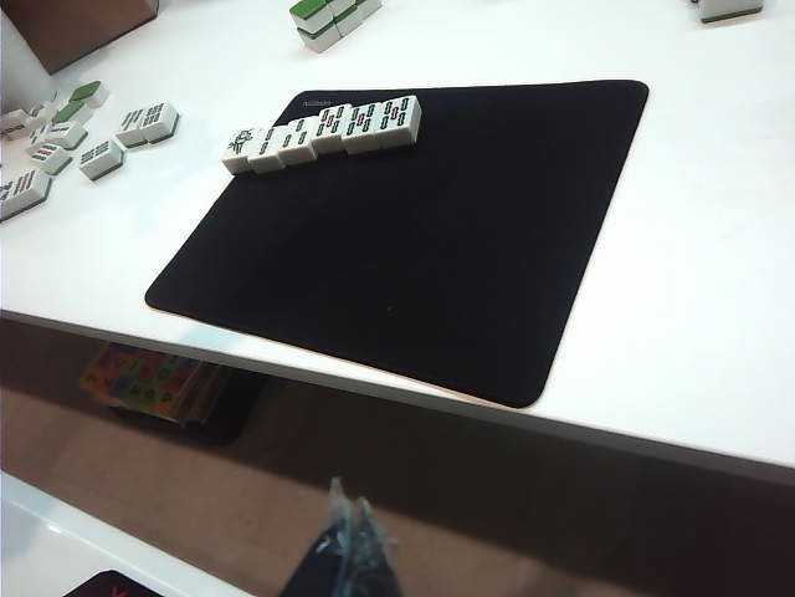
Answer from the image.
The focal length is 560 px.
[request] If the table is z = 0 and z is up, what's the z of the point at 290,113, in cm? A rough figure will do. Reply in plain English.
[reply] Relative to the table, the height of the point at 290,113 is 0 cm.
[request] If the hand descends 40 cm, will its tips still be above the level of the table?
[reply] no
